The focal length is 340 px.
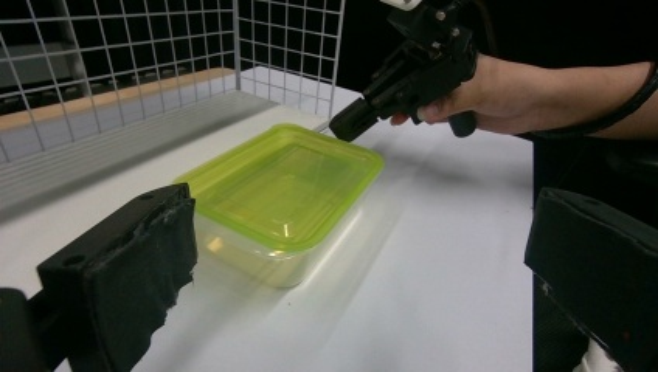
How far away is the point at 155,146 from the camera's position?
1.081 feet

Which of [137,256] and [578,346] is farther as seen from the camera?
[578,346]

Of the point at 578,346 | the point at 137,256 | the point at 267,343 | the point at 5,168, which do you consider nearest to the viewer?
the point at 137,256

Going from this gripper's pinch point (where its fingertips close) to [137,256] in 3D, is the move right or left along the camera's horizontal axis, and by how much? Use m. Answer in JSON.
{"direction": "left", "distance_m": 0.047}

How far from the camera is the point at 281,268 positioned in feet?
0.763

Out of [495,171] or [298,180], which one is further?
[495,171]

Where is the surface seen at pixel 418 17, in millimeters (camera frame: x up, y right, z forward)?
(126, 66, 250)

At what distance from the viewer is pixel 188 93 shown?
1.579 ft

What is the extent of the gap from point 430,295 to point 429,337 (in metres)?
0.034

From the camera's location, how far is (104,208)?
24.7 centimetres

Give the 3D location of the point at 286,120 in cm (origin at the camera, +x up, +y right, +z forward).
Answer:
(8.4, -5.4, 42.6)

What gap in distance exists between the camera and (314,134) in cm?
31.4

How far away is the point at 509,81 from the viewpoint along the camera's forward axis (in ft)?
0.995

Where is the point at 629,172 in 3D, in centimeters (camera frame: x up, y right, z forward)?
(1.4, 30.2, 33.6)

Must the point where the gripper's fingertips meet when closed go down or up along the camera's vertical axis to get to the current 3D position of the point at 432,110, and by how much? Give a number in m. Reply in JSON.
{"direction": "up", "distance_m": 0.075}

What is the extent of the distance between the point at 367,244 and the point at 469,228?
10.4 centimetres

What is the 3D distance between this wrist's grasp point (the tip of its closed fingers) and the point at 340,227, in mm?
174

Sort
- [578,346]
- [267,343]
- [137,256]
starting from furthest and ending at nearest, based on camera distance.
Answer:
[578,346]
[267,343]
[137,256]

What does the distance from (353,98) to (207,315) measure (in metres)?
0.439

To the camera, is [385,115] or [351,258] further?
[385,115]

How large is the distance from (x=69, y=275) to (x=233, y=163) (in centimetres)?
22.9

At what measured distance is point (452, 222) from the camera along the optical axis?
1.020 ft

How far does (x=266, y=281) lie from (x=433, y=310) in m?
0.114

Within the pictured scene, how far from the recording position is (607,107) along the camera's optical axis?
0.317 meters

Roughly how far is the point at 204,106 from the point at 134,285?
403mm

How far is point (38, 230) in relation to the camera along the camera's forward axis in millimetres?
221

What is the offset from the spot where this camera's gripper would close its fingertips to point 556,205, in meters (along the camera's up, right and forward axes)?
(0.003, 0.046, -0.032)
